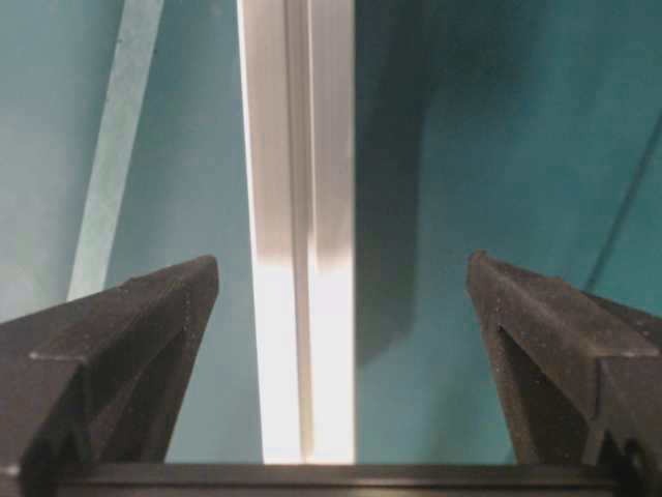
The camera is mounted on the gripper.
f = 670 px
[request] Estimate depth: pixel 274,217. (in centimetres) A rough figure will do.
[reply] 19 centimetres
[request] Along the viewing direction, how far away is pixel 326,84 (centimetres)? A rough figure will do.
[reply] 18 centimetres
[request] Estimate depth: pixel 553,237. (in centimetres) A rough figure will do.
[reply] 26 centimetres
